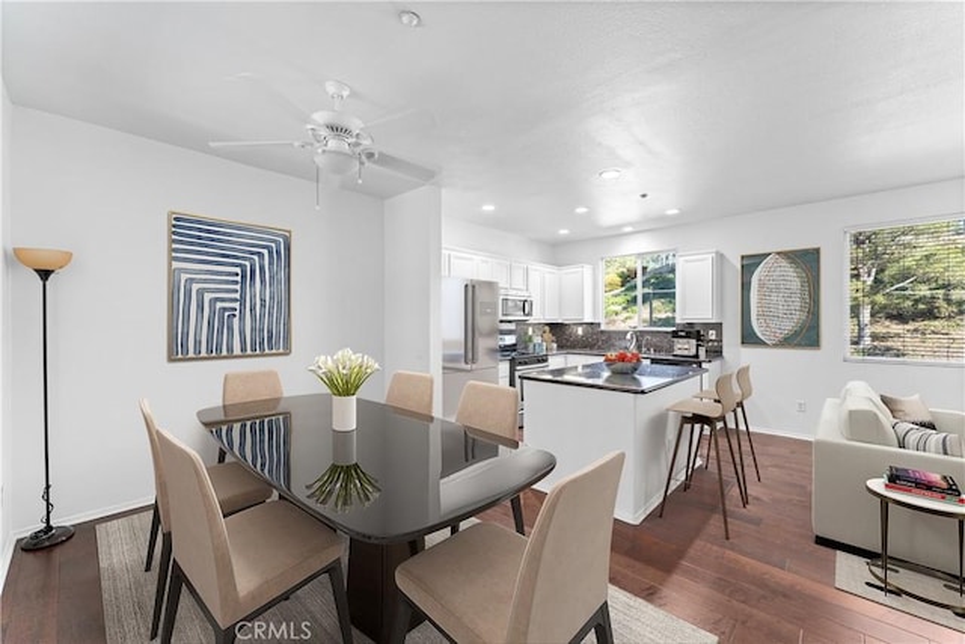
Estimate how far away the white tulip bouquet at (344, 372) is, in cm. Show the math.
Edge pixels: (368, 355), (332, 395)
Real size ≈ 26.6 cm
Apparent size = √((368 − 332)² + (395 − 355)²) = 54 px
Focal length ≈ 420 px
Depth = focal length × real size ÷ apparent size = 420 × 26.6 ÷ 54 = 206.9 cm
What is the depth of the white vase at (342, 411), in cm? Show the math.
Edge pixels: (344, 396), (344, 432)
Real size ≈ 17.7 cm
Apparent size = 432 − 396 = 36 px
Depth = focal length × real size ÷ apparent size = 420 × 17.7 ÷ 36 = 206.5 cm
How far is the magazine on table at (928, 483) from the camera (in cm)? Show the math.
Edge pixels: (885, 476), (960, 489)
Real size ≈ 37.5 cm
Apparent size = √((960 − 885)² + (489 − 476)²) = 76 px
Depth = focal length × real size ÷ apparent size = 420 × 37.5 ÷ 76 = 207.2 cm
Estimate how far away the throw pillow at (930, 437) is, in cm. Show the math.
Edge pixels: (894, 433), (961, 446)
Real size ≈ 37.5 cm
Apparent size = √((961 − 894)² + (446 − 433)²) = 68 px
Depth = focal length × real size ÷ apparent size = 420 × 37.5 ÷ 68 = 231.6 cm
